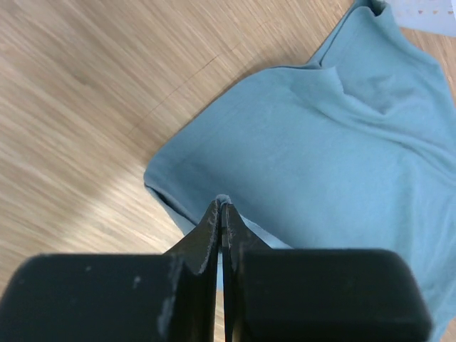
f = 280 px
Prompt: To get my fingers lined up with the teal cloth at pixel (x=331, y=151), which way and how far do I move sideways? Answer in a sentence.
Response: I need to move sideways to line up with the teal cloth, and the move is 12.2 cm to the right.

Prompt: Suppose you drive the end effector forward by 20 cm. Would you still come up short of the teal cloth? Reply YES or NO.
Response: NO

